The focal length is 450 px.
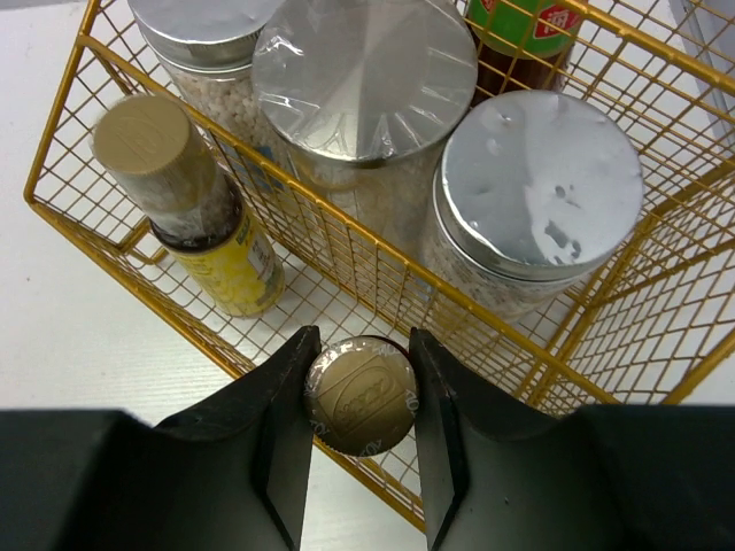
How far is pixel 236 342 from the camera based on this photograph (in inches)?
11.87

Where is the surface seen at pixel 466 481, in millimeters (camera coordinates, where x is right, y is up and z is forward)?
(13, -27, 59)

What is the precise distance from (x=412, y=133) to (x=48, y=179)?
329 millimetres

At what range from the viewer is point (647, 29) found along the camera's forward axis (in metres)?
0.357

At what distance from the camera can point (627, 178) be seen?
12.3 centimetres

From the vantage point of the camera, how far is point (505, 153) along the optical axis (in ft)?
0.417

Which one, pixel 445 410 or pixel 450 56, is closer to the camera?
pixel 445 410

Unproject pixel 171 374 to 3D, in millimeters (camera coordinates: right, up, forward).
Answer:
(-126, -67, 297)

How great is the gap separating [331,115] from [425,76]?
0.099 ft

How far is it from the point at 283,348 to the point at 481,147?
79 millimetres

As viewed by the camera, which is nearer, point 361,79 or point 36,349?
point 361,79

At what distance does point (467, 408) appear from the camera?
0.263 ft

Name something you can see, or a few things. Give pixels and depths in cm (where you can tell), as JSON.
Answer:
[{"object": "yellow-label bottle", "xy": [224, 258], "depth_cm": 18.2}, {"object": "gold wire basket", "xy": [643, 299]}]

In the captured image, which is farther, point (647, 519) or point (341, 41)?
point (341, 41)

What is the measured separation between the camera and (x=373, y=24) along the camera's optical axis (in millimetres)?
136

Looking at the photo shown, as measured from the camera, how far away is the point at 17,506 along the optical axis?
0.099 feet

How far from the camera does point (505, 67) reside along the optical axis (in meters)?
0.165

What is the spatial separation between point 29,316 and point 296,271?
189 millimetres
